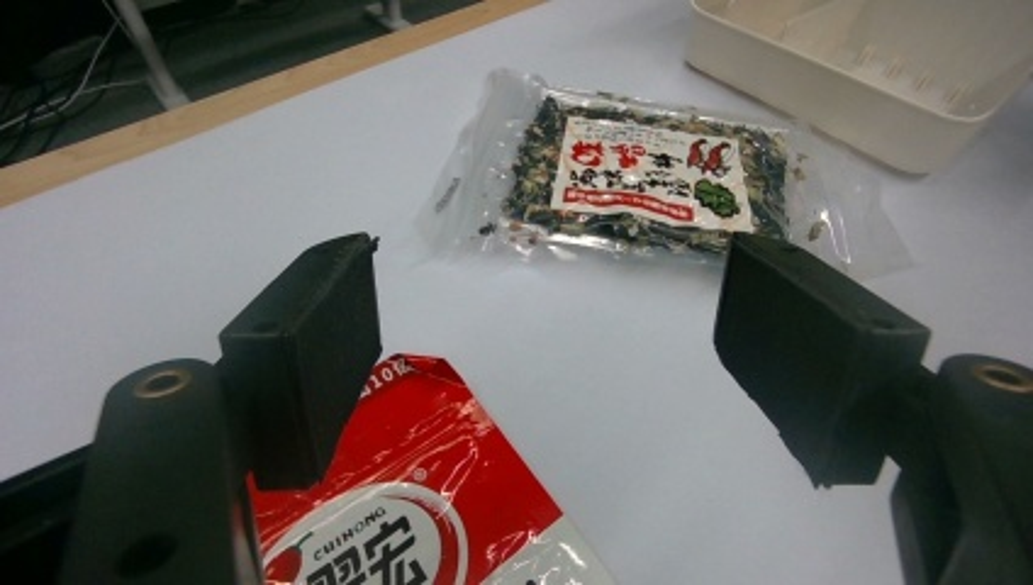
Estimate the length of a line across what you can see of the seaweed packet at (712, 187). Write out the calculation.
Actual span ≈ 27.1 cm
Edges: (452, 156), (878, 208)
Span in pixels = sqrt((878 - 452)^2 + (208 - 156)^2) = 429 px
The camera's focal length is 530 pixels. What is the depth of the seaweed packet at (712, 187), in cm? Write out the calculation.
Depth = focal length * actual span / span in pixels = 530 * 27.1 / 429 = 33.5 cm
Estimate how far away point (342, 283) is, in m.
0.09
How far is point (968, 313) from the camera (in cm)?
29.8
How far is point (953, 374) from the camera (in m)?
0.07
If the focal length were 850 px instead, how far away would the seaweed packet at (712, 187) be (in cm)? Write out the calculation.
Depth = focal length * actual span / span in pixels = 850 * 27.1 / 429 = 53.7 cm
